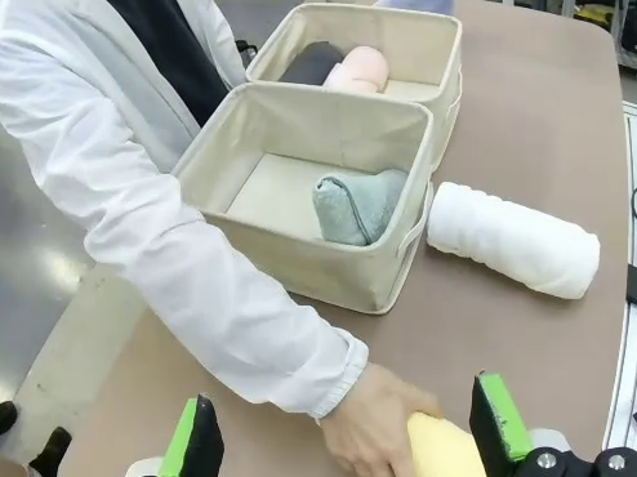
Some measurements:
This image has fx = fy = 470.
camera depth of the spot at pixel <39, 235>: 1991 millimeters.
est. distance the pink roll at <353, 67> to the mint cone at <357, 206>: 327 millimeters.
lens-to-spot at pixel <395, 325> distance: 537 millimeters.
the pink roll at <353, 67> depth (from camera): 700 millimeters.
depth reading for the yellow roll at <448, 466>: 374 millimeters.
